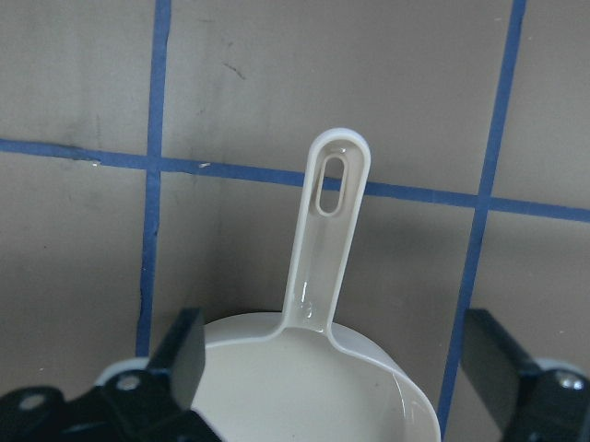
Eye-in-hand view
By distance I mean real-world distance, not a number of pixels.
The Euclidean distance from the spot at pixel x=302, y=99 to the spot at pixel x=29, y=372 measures 281 mm.
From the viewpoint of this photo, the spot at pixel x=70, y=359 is 311 mm away.
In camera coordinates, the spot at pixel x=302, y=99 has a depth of 297 mm.
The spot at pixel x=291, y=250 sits 308 mm from the camera.
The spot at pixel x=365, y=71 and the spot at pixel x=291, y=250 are 136 mm apart.
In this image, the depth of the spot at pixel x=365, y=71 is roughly 296 mm.
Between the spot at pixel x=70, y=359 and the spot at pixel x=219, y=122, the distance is 204 mm.
